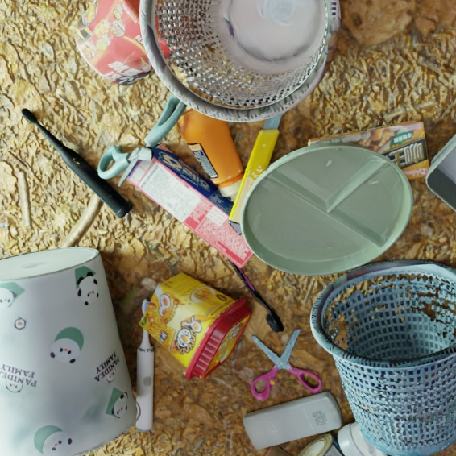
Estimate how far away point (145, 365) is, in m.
1.13
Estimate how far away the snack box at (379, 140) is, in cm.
98.2
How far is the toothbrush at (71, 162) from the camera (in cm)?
108.0
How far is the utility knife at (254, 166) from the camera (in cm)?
100.3
